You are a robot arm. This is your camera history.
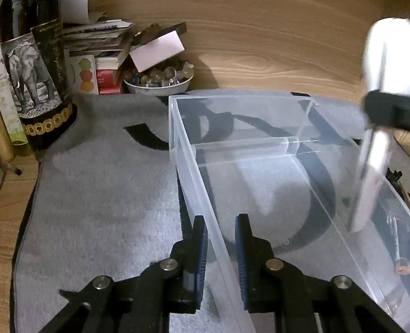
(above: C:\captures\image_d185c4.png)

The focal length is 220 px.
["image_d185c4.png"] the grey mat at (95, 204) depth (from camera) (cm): 19
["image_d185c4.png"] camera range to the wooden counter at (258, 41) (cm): 35
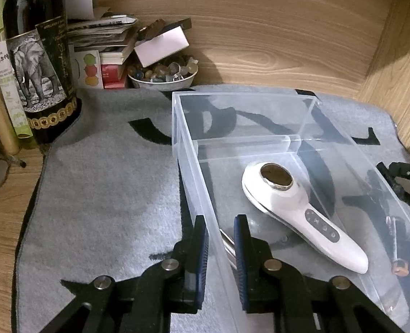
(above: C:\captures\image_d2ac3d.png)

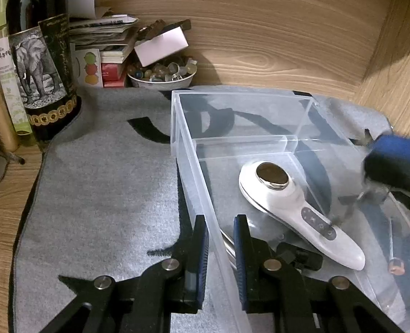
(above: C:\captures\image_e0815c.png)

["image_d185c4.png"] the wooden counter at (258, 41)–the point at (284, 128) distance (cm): 21
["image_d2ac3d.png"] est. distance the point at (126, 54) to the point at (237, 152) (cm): 19
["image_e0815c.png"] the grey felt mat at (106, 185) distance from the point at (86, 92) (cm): 14
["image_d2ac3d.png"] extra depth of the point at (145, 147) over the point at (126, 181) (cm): 3
